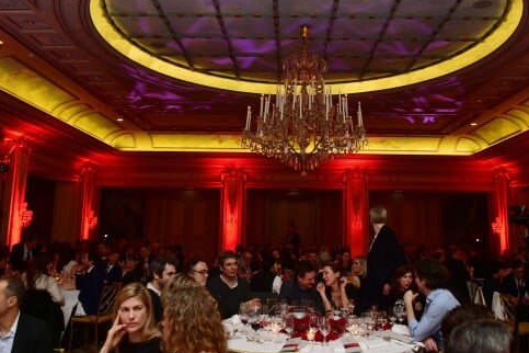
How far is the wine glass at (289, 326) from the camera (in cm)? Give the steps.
Edge pixels: (289, 313), (289, 336)
Physical size ≈ 19.7 cm
Apparent size = 336 − 313 = 23 px
Focal length ≈ 520 px
Distance from the camera = focal length × physical size ÷ apparent size = 520 × 19.7 ÷ 23 = 445.4 cm
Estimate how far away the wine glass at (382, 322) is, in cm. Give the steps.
Edge pixels: (382, 311), (381, 330)
Physical size ≈ 16.7 cm
Apparent size = √((382 − 381)² + (330 − 311)²) = 19 px
Distance from the camera = focal length × physical size ÷ apparent size = 520 × 16.7 ÷ 19 = 457.1 cm
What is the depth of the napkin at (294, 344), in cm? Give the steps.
Edge pixels: (280, 352), (306, 340)
Physical size ≈ 21.3 cm
Apparent size = √((306 − 280)² + (352 − 340)²) = 29 px
Distance from the camera = focal length × physical size ÷ apparent size = 520 × 21.3 ÷ 29 = 381.9 cm
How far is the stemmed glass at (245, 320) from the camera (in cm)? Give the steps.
Edge pixels: (245, 304), (245, 333)
Physical size ≈ 25.3 cm
Apparent size = 333 − 304 = 29 px
Distance from the camera = focal length × physical size ÷ apparent size = 520 × 25.3 ÷ 29 = 453.7 cm
